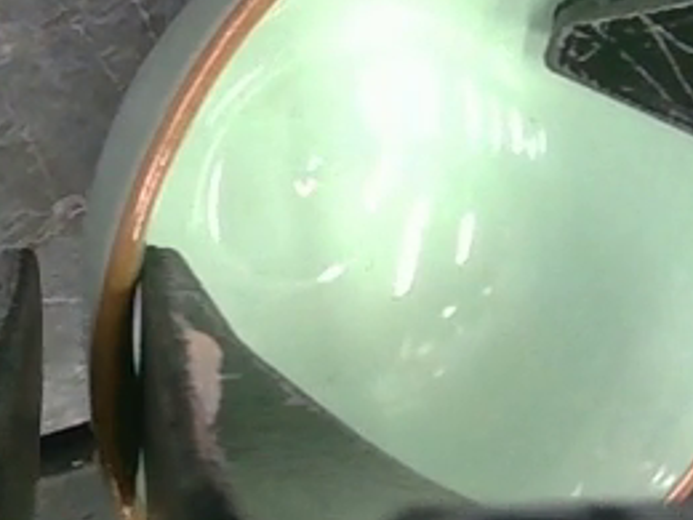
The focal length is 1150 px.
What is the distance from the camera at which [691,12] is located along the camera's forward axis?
0.17m

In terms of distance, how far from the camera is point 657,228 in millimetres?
200

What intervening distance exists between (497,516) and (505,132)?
165mm

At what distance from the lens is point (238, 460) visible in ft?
0.28

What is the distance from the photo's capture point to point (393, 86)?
0.616 ft

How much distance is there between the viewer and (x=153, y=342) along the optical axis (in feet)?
0.37

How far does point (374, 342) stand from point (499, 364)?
0.070ft

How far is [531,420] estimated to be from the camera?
0.652 ft

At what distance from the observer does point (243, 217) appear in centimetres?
17.9

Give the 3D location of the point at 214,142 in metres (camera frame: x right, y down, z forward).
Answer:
(-0.020, -0.017, 0.172)

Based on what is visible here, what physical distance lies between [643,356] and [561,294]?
15mm

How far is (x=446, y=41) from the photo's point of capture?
7.37 inches

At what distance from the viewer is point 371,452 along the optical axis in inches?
3.55

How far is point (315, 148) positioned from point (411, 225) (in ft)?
0.07

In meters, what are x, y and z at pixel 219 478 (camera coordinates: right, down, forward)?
(-0.009, 0.015, 0.080)

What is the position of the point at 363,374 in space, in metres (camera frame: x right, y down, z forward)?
(0.002, 0.018, 0.192)

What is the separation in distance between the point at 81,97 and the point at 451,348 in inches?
2.95
